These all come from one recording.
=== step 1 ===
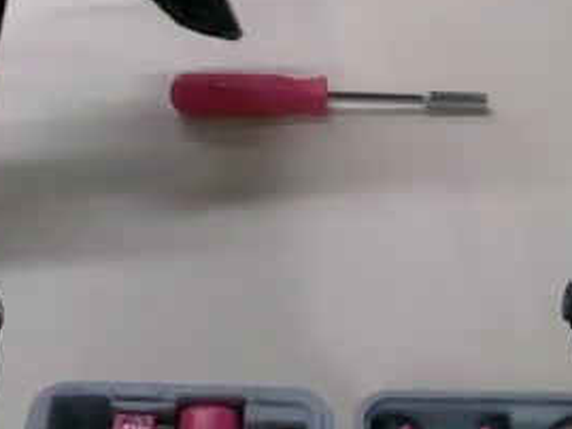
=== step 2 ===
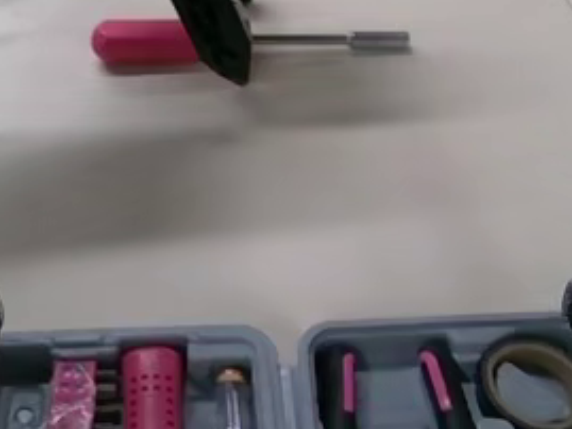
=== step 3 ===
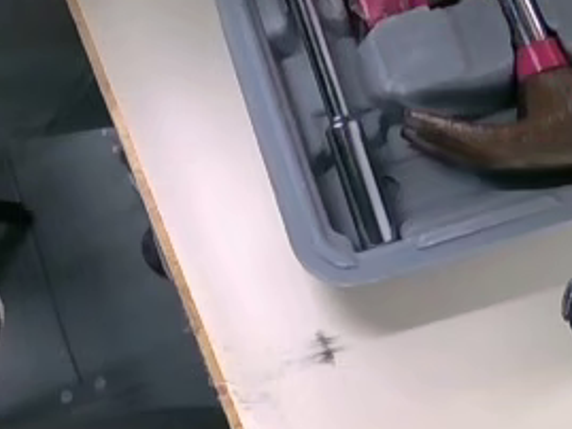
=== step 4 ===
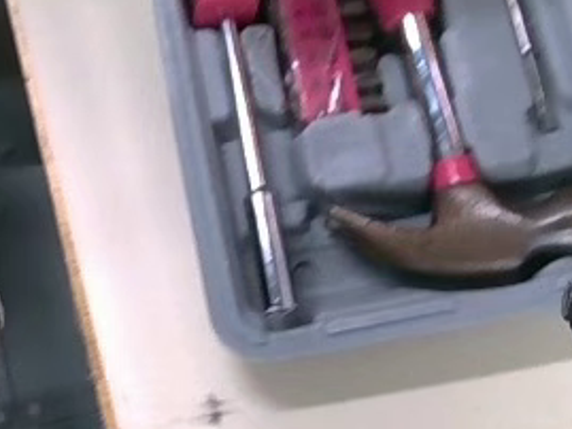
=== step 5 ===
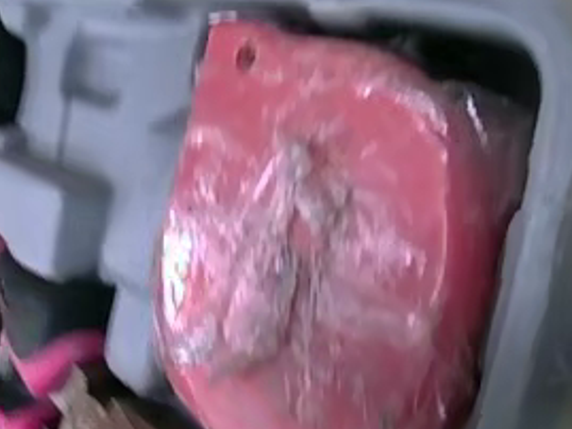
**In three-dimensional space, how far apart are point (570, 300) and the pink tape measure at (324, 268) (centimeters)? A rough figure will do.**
Taking depth into account, point (570, 300) and the pink tape measure at (324, 268) are 3 cm apart.

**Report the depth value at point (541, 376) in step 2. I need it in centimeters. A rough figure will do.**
The depth of point (541, 376) in step 2 is 33 cm.

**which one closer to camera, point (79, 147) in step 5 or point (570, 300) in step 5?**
Comparing how far point (79, 147) in step 5 and point (570, 300) in step 5 are from the camera, the nearer is point (570, 300) in step 5.

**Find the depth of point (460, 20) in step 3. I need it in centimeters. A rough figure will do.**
The photo places point (460, 20) in step 3 at a depth of 22 cm.

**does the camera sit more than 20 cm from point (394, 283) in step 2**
Yes

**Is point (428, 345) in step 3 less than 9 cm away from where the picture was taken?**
No

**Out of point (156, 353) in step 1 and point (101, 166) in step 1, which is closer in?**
Depth-wise, of point (156, 353) in step 1 and point (101, 166) in step 1, the nearer is point (156, 353) in step 1.

